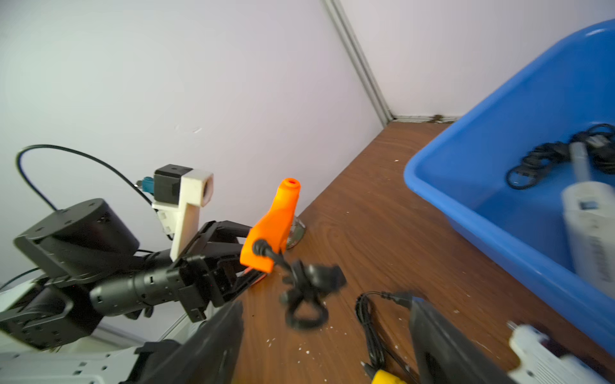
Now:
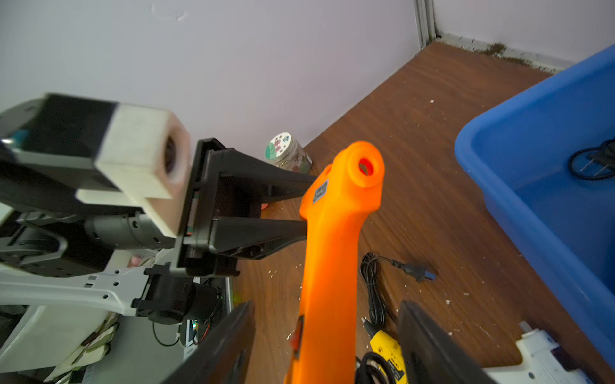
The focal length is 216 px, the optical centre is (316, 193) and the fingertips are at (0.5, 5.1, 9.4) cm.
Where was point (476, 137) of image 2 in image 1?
[421, 168]
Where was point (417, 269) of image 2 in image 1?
[405, 295]
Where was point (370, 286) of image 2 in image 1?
[366, 326]
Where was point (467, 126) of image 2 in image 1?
[411, 161]
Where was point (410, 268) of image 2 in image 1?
[398, 296]
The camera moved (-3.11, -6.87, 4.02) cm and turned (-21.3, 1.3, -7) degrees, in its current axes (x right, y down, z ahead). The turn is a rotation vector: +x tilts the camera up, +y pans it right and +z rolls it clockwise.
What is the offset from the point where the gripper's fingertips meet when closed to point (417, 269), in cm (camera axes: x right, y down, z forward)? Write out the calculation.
In image 1: (405, 295)
Lens distortion: small
Without the rotation = (405, 295) rotated by (21.3, -1.3, 7) degrees = (384, 216)
Parallax in y = 216 - 269 = -53 px
Pixels from centre = 216 - 193 = 23 px
Depth = (focal length * move down - pixels from centre * move ahead) / parallax = (216 * (-6.87) - 23 * 4.02) / (-53) = (-1483.92 - 92.46) / (-53) = -1576.38 / (-53) = 29.7 cm
Right of the camera ≈ 13.8 cm
Down from the camera ≈ 9.8 cm
Offset = (right, down, depth) - fingertips = (13.8, 9.8, 29.7) - (0.5, 5.1, 9.4) = (13.3, 4.7, 20.3) cm
Between the fingers? no
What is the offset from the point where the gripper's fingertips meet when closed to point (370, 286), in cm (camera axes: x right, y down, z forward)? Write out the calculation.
In image 1: (366, 326)
Lens distortion: small
Without the rotation = (366, 326) rotated by (21.3, -1.3, 7) degrees = (345, 236)
Parallax in y = 236 - 286 = -50 px
Pixels from centre = 236 - 193 = 43 px
Depth = (focal length * move down - pixels from centre * move ahead) / parallax = (216 * (-6.87) - 43 * 4.02) / (-50) = (-1483.92 - 172.86) / (-50) = -1656.78 / (-50) = 33.1 cm
Right of the camera ≈ 8.2 cm
Down from the camera ≈ 13.4 cm
Offset = (right, down, depth) - fingertips = (8.2, 13.4, 33.1) - (0.5, 5.1, 9.4) = (7.7, 8.3, 23.7) cm
Between the fingers? no
